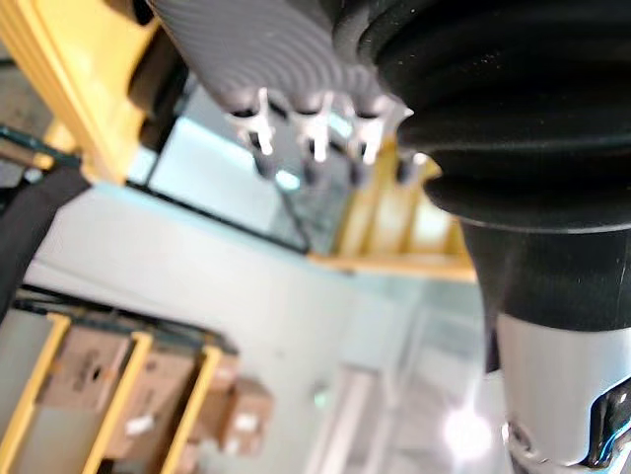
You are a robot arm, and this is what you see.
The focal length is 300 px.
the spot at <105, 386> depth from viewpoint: 1121 millimeters
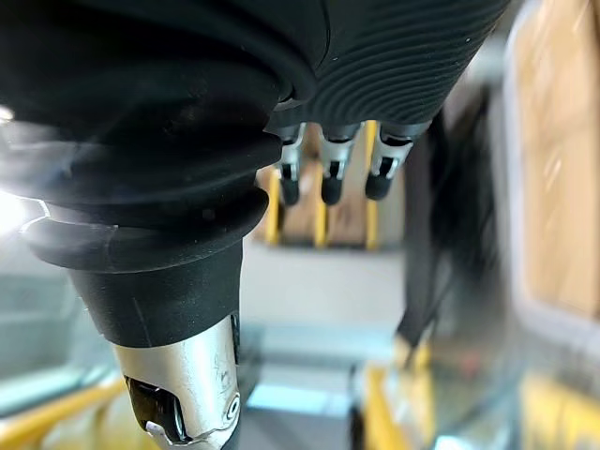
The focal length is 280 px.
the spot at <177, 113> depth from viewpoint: 48 millimeters
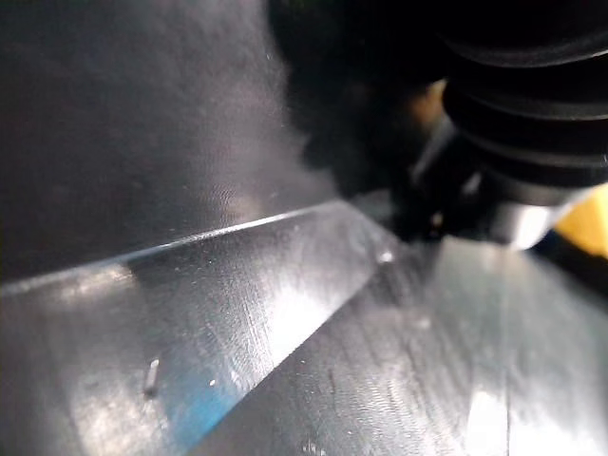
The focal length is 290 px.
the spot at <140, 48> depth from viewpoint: 46 millimeters
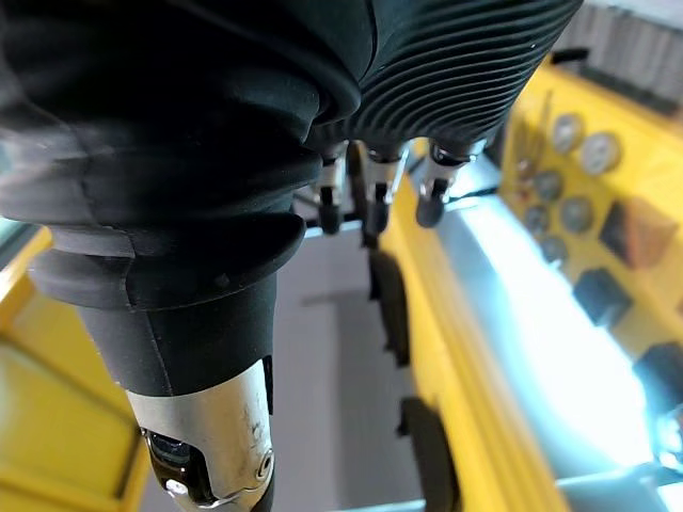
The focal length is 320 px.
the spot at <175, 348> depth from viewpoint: 66 millimeters
